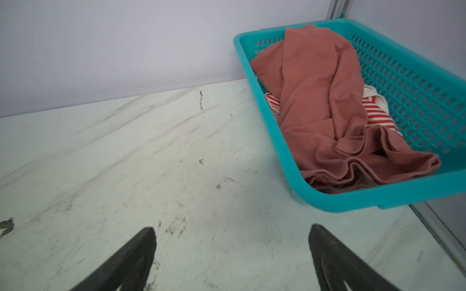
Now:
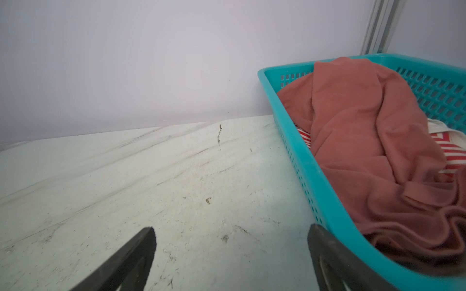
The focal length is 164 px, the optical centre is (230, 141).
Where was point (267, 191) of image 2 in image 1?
[247, 149]
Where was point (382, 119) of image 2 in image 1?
[333, 87]
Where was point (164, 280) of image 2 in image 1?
[179, 219]
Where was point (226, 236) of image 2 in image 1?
[219, 185]
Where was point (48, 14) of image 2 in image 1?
out of view
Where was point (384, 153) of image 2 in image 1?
[330, 116]
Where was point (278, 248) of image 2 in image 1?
[256, 188]
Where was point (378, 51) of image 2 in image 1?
[341, 14]
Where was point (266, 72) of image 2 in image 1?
[241, 39]
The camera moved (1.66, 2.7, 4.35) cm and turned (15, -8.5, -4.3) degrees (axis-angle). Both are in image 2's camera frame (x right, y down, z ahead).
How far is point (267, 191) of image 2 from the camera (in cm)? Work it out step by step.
In image 1: (247, 149)
Lens distortion: small
Without the rotation = (247, 149) rotated by (-15, 8.5, 4.3) degrees = (271, 197)
Parallax in y = 197 − 191 = 6 px, too small to triangulate
Estimated depth ≈ 23.3 cm
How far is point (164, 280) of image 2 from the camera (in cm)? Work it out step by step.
In image 1: (179, 219)
Lens distortion: small, but non-square pixels can throw off triangulation
Estimated depth ≈ 16.5 cm
